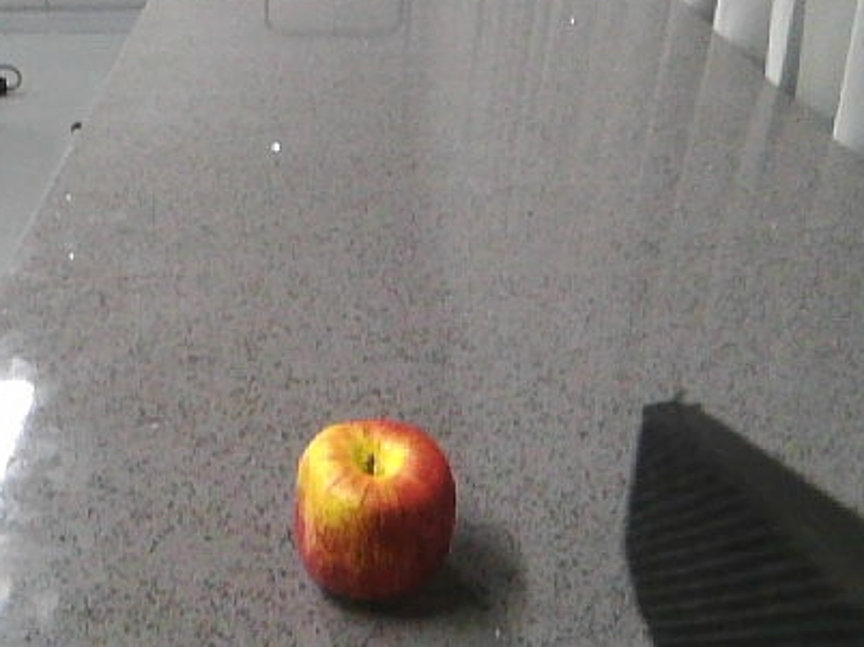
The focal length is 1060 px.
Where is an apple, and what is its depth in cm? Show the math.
Location: (375, 480)
Edge pixels: (375, 420), (375, 600)
Span in pixels = 600 − 420 = 180 px
Real span ≈ 7.5 cm
Depth = focal length × real span / span in pixels = 1060 × 7.5 / 180 = 44.2 cm
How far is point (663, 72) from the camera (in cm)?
107.2
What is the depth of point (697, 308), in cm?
67.5
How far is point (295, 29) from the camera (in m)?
1.238
